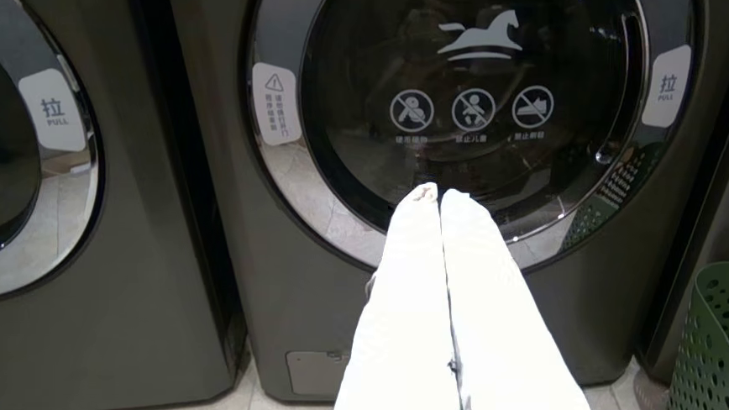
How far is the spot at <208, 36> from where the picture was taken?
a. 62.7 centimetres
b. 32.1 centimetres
a. 62.7 centimetres
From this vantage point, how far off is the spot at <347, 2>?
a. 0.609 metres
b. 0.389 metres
a. 0.609 metres
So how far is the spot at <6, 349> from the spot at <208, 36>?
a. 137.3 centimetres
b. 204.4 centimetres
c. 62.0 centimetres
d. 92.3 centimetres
c. 62.0 centimetres
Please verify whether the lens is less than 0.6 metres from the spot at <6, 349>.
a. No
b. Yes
a. No
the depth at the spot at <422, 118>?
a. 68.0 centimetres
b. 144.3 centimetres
a. 68.0 centimetres
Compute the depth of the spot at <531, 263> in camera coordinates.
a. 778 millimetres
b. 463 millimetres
a. 778 millimetres
